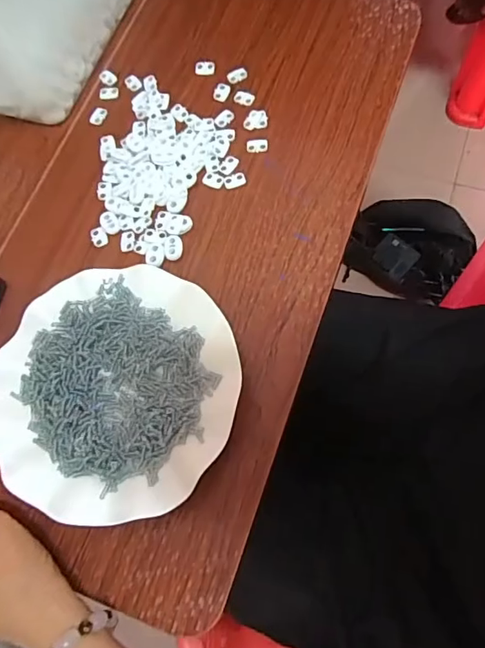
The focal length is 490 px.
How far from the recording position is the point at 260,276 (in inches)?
15.64

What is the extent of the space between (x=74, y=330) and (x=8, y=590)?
0.583 feet

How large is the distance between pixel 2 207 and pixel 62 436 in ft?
0.77

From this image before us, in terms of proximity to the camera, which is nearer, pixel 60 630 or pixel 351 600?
pixel 60 630

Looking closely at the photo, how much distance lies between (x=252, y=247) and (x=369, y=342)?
0.511ft

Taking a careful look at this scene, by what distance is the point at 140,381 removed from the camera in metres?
0.37

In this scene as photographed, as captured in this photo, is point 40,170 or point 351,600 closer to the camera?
point 351,600

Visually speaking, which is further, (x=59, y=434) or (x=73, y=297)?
(x=73, y=297)

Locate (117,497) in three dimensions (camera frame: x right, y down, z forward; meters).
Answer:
(-0.084, 0.119, 0.337)

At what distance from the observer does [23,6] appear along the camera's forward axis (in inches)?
18.34

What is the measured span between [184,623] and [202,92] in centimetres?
44.3

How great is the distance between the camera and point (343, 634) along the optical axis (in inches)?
15.80

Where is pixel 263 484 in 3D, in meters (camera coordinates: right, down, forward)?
(0.015, 0.111, 0.334)

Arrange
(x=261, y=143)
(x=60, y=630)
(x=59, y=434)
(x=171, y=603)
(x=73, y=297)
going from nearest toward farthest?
(x=60, y=630) → (x=171, y=603) → (x=59, y=434) → (x=73, y=297) → (x=261, y=143)

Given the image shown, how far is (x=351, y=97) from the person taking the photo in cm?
44.3

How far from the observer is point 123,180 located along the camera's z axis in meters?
0.44

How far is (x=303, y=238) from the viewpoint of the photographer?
0.40m

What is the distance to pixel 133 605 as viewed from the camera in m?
0.33

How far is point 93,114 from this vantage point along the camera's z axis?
1.576 ft

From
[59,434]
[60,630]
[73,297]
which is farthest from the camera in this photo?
[73,297]

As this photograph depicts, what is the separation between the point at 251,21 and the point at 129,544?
1.615 feet

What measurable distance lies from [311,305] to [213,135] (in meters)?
0.19

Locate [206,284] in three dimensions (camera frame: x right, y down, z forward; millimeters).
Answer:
(-28, -32, 400)
